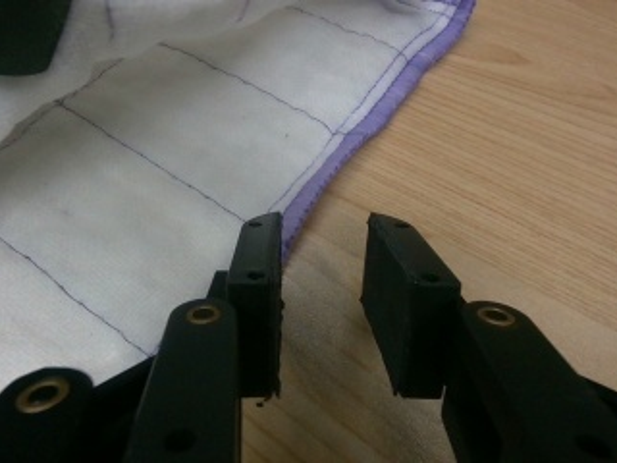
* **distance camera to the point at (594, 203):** 136 millimetres
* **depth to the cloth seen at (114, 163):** 130 millimetres
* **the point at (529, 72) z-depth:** 165 millimetres
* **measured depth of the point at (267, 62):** 159 millimetres
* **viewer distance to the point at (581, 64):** 169 millimetres
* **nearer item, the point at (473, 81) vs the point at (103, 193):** The point at (103, 193)
